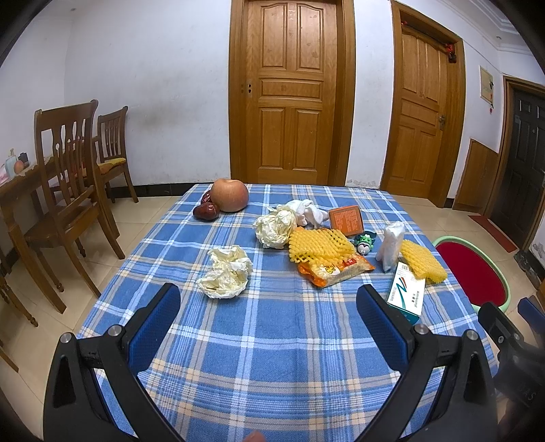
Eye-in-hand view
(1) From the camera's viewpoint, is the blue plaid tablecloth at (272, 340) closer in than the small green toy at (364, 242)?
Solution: Yes.
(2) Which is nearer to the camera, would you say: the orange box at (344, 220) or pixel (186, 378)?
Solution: Going with pixel (186, 378).
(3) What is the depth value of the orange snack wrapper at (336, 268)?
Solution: 25.3cm or so.
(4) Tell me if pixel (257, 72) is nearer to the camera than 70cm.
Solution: No.
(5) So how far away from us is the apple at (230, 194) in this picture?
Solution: Approximately 38.6cm.
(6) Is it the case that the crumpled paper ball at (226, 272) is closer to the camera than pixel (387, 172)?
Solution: Yes.
